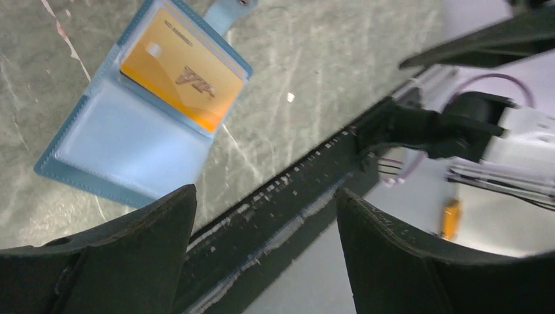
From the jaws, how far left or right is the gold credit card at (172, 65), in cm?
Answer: Left: 7.3cm.
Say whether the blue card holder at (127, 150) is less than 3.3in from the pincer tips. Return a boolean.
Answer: False
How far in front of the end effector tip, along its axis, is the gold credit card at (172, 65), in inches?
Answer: 4.2in.
